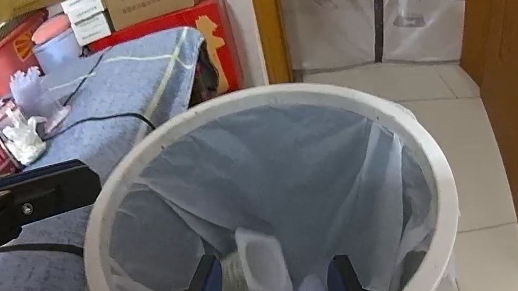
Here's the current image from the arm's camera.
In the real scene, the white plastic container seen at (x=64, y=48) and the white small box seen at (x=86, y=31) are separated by 9.7 centimeters, point to point.
